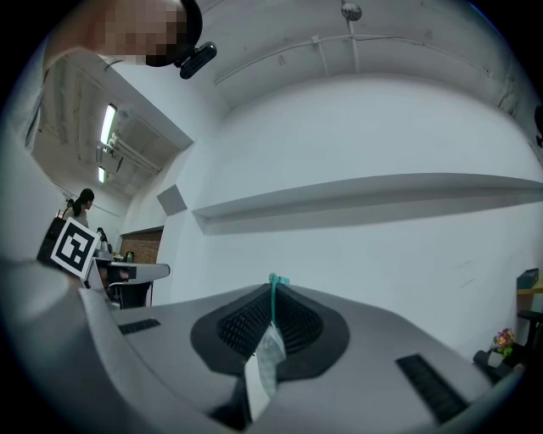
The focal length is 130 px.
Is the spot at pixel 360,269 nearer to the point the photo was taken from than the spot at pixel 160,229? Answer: yes
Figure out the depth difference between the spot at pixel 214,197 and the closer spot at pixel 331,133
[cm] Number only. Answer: 18.4
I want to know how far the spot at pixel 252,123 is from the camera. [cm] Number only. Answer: 102.2
